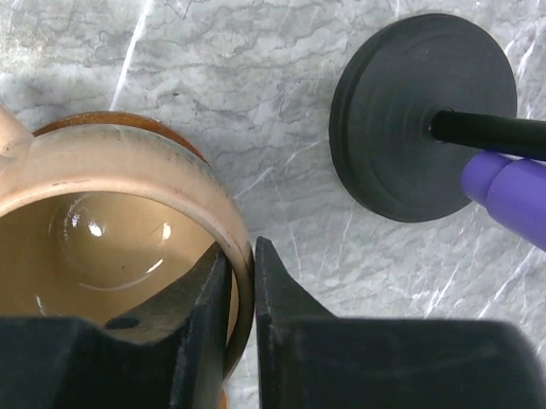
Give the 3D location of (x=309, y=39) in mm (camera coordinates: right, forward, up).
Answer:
(18, 209, 83)

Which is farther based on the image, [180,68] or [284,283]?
[180,68]

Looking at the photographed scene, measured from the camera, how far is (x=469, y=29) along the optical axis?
0.721ft

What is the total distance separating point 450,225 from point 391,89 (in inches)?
4.21

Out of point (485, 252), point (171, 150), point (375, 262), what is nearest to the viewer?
point (171, 150)

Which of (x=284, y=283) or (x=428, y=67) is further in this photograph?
(x=428, y=67)

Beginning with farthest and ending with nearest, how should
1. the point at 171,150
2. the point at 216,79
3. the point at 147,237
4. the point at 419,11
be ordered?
the point at 419,11 > the point at 216,79 > the point at 147,237 > the point at 171,150

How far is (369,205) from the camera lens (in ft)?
0.779

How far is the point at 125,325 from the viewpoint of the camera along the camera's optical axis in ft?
0.241

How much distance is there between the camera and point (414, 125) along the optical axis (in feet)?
0.721

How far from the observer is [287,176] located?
225 mm

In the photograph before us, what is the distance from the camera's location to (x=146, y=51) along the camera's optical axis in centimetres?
18.6

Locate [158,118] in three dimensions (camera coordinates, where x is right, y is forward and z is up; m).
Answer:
(-0.054, 0.195, 0.041)

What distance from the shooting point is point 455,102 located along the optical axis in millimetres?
223

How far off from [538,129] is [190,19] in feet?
0.512

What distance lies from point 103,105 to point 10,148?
81 mm

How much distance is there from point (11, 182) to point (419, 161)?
0.633 feet

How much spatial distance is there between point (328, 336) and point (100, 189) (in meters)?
0.086

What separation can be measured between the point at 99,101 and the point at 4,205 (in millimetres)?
99

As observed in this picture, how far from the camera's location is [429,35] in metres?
0.213

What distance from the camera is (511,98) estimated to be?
0.777ft

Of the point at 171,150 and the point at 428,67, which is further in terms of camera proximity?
the point at 428,67

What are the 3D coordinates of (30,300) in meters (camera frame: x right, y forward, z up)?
(-0.088, 0.148, -0.035)
